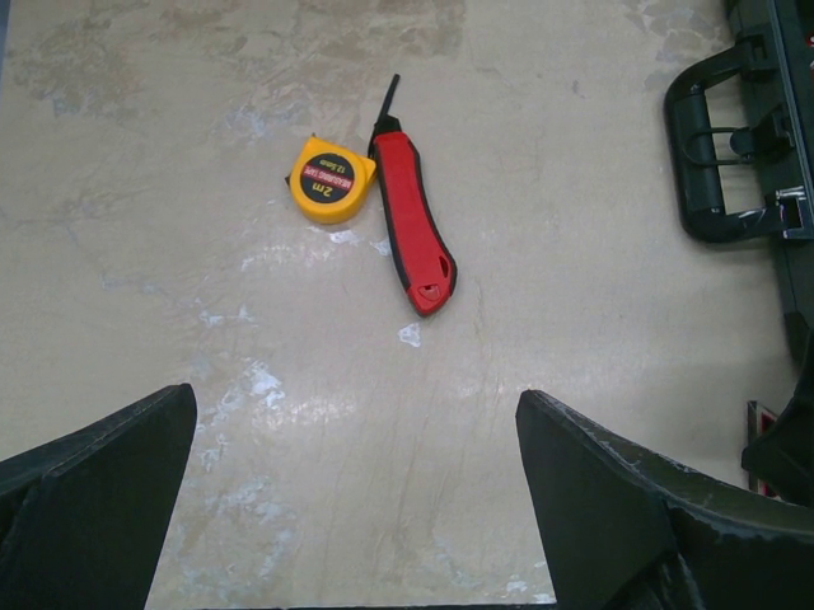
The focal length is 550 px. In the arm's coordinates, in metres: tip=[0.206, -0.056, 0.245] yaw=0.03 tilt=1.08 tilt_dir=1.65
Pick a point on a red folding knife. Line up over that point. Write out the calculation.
Red folding knife: at (413, 223)
Going straight down, the gripper lands at: (397, 426)
Error right in the image ≈ 0.013 m
Error up in the image ≈ 0.141 m
Image right, in the arm's axes = (cos(yaw), sin(yaw)) = (cos(0.03), sin(0.03)) = (1.000, 0.030)
Image up, in the arm's axes = (-sin(yaw), cos(yaw)) = (-0.030, 1.000)
Move = error right × image right + error up × image up = 0.013 × (1.000, 0.030) + 0.141 × (-0.030, 1.000) = (0.009, 0.141) m
Goal = tip + move = (0.206, -0.056) + (0.009, 0.141) = (0.215, 0.085) m
Distance to move = √(0.009² + 0.141²) = 0.141 m
Lined up before moving (within 0.02 m)? 0.141 ≥ 0.02, so no
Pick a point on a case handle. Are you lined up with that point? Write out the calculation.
Case handle: at (706, 167)
Going straight down, the gripper lands at: (397, 426)
Error right in the image ≈ 0.219 m
Error up in the image ≈ 0.178 m
Image right, in the arm's axes = (cos(yaw), sin(yaw)) = (cos(0.03), sin(0.03)) = (1.000, 0.030)
Image up, in the arm's axes = (-sin(yaw), cos(yaw)) = (-0.030, 1.000)
Move = error right × image right + error up × image up = 0.219 × (1.000, 0.030) + 0.178 × (-0.030, 1.000) = (0.214, 0.185) m
Goal = tip + move = (0.206, -0.056) + (0.214, 0.185) = (0.420, 0.129) m
Distance to move = √(0.214² + 0.185²) = 0.283 m
Lined up (within 0.02 m)? 0.283 ≥ 0.02, so no
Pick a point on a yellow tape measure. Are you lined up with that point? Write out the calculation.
Yellow tape measure: at (330, 178)
Going straight down, the gripper lands at: (397, 426)
Error right in the image ≈ -0.048 m
Error up in the image ≈ 0.176 m
Image right, in the arm's axes = (cos(yaw), sin(yaw)) = (cos(0.03), sin(0.03)) = (1.000, 0.030)
Image up, in the arm's axes = (-sin(yaw), cos(yaw)) = (-0.030, 1.000)
Move = error right × image right + error up × image up = -0.048 × (1.000, 0.030) + 0.176 × (-0.030, 1.000) = (-0.053, 0.175) m
Goal = tip + move = (0.206, -0.056) + (-0.053, 0.175) = (0.153, 0.119) m
Distance to move = √((-0.053)² + 0.175²) = 0.183 m
Lined up (within 0.02 m)? 0.183 ≥ 0.02, so no
